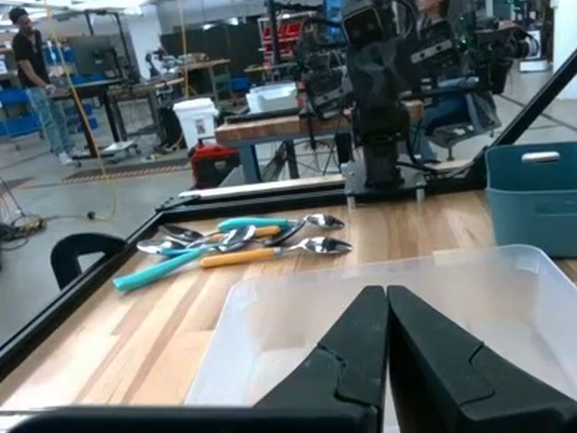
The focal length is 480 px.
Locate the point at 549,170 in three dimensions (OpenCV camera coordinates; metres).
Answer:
(0.347, -0.061, 0.599)

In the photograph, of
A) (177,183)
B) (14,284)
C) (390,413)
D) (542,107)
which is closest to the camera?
(390,413)

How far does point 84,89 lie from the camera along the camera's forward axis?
5.055 m

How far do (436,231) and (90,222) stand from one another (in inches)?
143.00

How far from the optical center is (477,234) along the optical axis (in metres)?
0.568

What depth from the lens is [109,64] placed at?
503.8 cm

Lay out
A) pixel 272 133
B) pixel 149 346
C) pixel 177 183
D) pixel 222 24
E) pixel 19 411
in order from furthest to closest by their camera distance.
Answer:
pixel 222 24, pixel 177 183, pixel 272 133, pixel 149 346, pixel 19 411

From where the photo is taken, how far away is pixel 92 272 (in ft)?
2.064

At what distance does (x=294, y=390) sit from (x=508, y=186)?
2.068 feet

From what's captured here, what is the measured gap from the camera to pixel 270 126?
5.840 ft

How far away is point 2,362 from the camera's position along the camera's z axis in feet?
1.551

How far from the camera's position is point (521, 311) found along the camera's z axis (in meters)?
0.386

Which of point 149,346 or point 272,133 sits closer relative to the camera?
point 149,346

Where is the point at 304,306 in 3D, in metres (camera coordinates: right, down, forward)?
(0.015, 0.079, 0.421)

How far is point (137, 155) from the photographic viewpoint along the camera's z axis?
5475 mm

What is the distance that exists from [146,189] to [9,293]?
1.631 m

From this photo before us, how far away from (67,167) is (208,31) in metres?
2.125

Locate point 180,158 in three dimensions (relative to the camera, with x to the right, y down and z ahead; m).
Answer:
(-1.132, -0.613, 5.293)

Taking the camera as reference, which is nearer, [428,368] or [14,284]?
[428,368]

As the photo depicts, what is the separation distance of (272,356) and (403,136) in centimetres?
43.6

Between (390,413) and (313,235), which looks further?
(313,235)

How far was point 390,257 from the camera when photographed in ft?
1.822

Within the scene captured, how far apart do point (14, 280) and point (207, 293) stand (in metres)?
3.071
